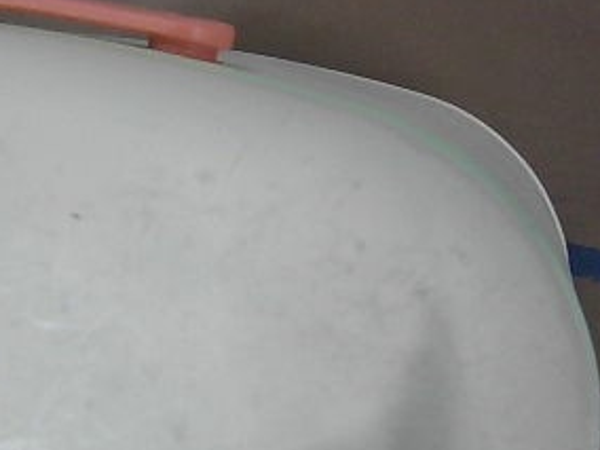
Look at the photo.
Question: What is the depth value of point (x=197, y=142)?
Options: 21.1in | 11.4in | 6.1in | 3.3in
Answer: 6.1in

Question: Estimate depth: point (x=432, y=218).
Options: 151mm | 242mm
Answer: 151mm

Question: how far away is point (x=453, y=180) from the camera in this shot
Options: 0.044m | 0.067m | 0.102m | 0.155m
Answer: 0.155m

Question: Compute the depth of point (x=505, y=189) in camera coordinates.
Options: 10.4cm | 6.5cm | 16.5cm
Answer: 16.5cm

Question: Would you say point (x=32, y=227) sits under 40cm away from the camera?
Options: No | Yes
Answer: Yes

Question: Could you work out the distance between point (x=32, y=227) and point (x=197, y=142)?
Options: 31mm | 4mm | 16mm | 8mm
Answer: 31mm

